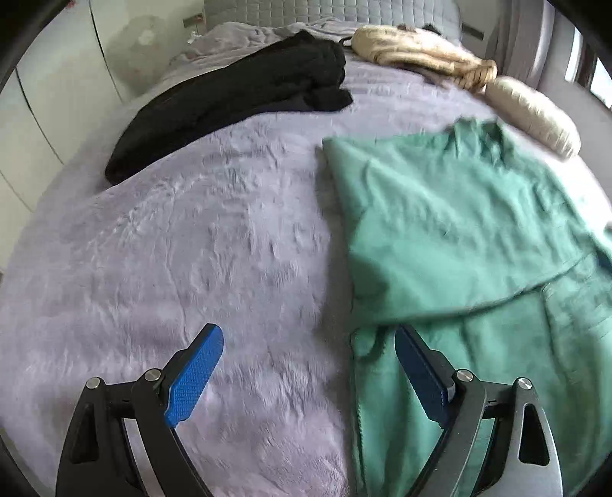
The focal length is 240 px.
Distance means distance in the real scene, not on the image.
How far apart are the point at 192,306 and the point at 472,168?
0.355m

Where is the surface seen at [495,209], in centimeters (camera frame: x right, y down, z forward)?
(21.3, -5.8, 20.3)

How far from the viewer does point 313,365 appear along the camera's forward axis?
168mm

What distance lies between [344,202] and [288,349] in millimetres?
135

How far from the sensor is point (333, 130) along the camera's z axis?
27.2cm

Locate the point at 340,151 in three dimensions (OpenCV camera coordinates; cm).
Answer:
(3.5, -11.8, 23.7)

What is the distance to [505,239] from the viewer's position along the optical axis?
0.184 m

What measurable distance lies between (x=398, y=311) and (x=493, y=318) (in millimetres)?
111

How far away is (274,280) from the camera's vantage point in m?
0.198

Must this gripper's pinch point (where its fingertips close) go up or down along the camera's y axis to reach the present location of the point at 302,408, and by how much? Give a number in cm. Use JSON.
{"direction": "down", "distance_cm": 7.8}

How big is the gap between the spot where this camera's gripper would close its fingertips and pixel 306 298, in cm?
5.9

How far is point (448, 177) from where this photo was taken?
22.2 centimetres

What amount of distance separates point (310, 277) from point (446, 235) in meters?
0.128

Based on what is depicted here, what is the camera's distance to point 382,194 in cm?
20.6

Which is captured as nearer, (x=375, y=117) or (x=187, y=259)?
(x=187, y=259)

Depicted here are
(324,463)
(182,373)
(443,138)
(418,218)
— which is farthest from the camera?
(443,138)

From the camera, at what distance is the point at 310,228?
0.704ft

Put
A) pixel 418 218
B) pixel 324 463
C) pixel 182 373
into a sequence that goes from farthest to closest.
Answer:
pixel 418 218
pixel 324 463
pixel 182 373

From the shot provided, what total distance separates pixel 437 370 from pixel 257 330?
0.143 metres

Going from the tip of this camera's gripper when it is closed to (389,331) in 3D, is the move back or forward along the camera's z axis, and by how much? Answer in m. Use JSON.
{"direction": "forward", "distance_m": 0.030}

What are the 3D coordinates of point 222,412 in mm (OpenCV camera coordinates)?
(-72, 128, 160)

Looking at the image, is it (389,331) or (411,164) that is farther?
(411,164)

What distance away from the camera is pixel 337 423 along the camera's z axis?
0.147 m

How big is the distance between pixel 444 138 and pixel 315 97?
203 mm

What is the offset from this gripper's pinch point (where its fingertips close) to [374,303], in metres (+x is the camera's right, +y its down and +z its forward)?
(0.048, -0.004, 0.034)

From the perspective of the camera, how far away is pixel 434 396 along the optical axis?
66 millimetres

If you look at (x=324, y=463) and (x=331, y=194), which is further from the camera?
(x=331, y=194)
